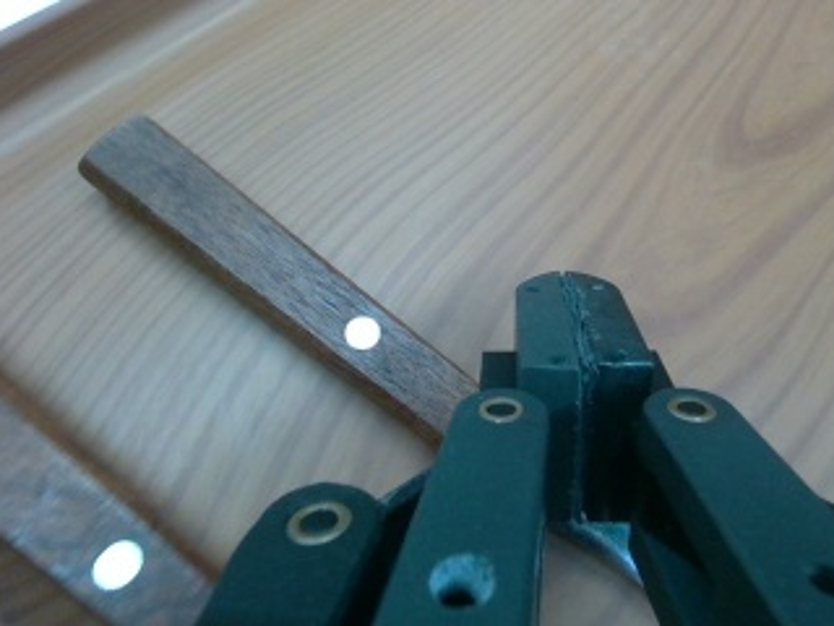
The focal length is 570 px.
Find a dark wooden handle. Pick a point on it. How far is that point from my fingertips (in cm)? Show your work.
Where the fingertips would meet: pixel (552, 323), depth ≈ 11.2 cm
Dark wooden handle: pixel (139, 165), depth ≈ 10.6 cm
Ahead = object depth − fingertip depth = 10.6 − 11.2 = -0.6 cm
Right of the fingertips ≈ -7.9 cm
Down from the fingertips ≈ -3.0 cm
Distance = √(ahead² + right² + down²) = √((-0.6)² + (-7.9)² + (-3.0)²) = 8.5 cm
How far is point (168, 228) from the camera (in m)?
0.105
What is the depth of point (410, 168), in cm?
12.8
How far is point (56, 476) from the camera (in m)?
0.082
